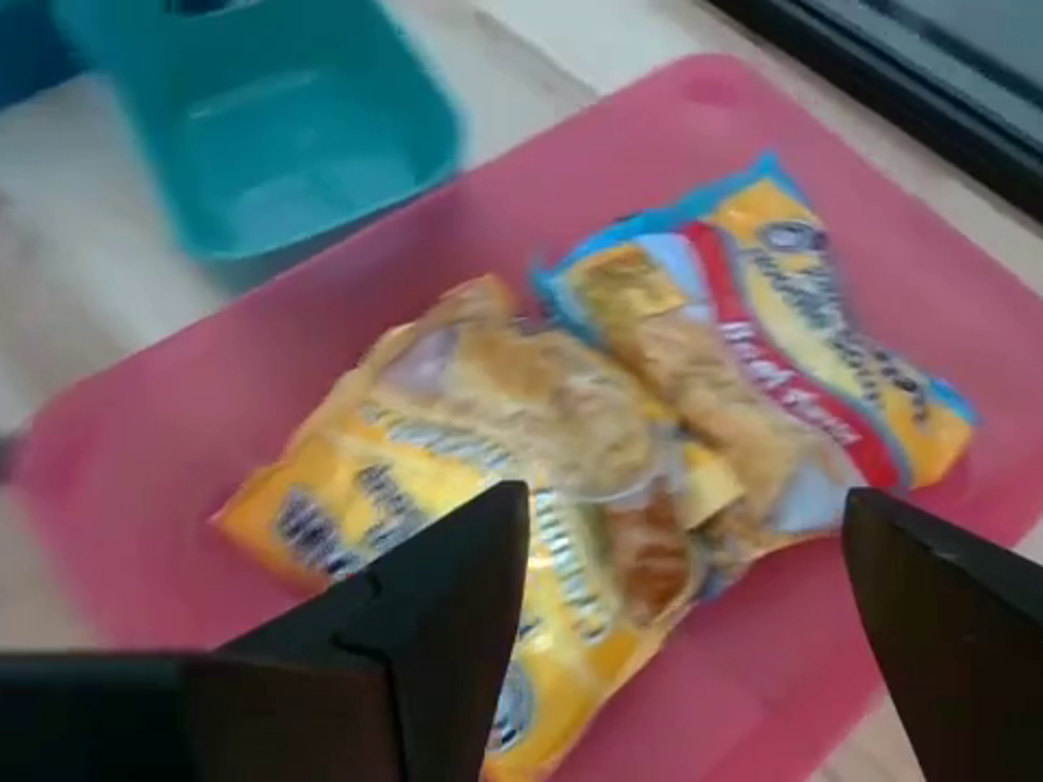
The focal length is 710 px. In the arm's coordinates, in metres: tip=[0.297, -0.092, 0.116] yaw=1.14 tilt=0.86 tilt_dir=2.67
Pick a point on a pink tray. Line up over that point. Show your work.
Pink tray: pixel (148, 442)
Going straight down, the gripper lands at: (646, 625)
Gap right in the image ~ -0.143 m
Gap up in the image ~ 0.048 m
Image right, in the arm's axes = (cos(yaw), sin(yaw)) = (cos(1.14), sin(1.14)) = (0.418, 0.909)
Image up, in the arm's axes = (-sin(yaw), cos(yaw)) = (-0.909, 0.418)
Move = gap right * image right + gap up * image up = -0.143 * (0.418, 0.909) + 0.048 * (-0.909, 0.418) = (-0.103, -0.110) m
Target = tip + move = (0.297, -0.092) + (-0.103, -0.110) = (0.194, -0.202) m
Distance to move = sqrt((-0.103)**2 + (-0.110)**2) = 0.151 m
Lined up to begin with (within 0.02 m)? 0.151 >= 0.02, so no
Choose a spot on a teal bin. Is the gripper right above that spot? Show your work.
Teal bin: pixel (287, 105)
Going straight down, the gripper lands at: (646, 625)
Gap right in the image ~ -0.157 m
Gap up in the image ~ 0.229 m
Image right, in the arm's axes = (cos(yaw), sin(yaw)) = (cos(1.14), sin(1.14)) = (0.418, 0.909)
Image up, in the arm's axes = (-sin(yaw), cos(yaw)) = (-0.909, 0.418)
Move = gap right * image right + gap up * image up = -0.157 * (0.418, 0.909) + 0.229 * (-0.909, 0.418) = (-0.274, -0.047) m
Target = tip + move = (0.297, -0.092) + (-0.274, -0.047) = (0.023, -0.139) m
Distance to move = sqrt((-0.274)**2 + (-0.047)**2) = 0.278 m
Lined up (within 0.02 m)? 0.278 >= 0.02, so no
